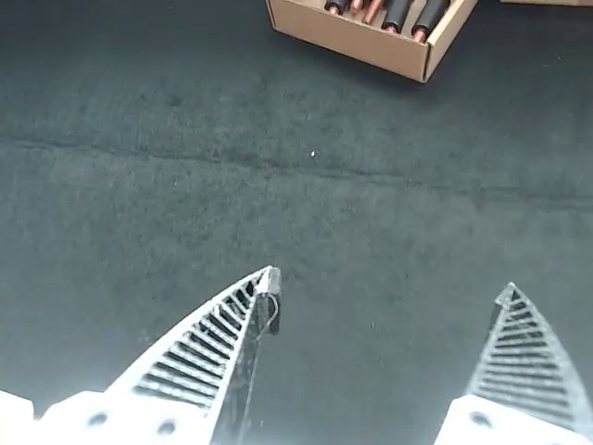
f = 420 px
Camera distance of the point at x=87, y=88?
Depth: 16.7 inches.
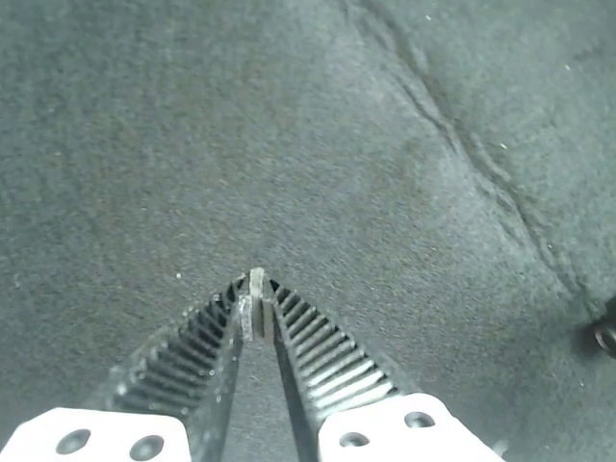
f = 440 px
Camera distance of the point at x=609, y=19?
Depth: 6.7 inches.
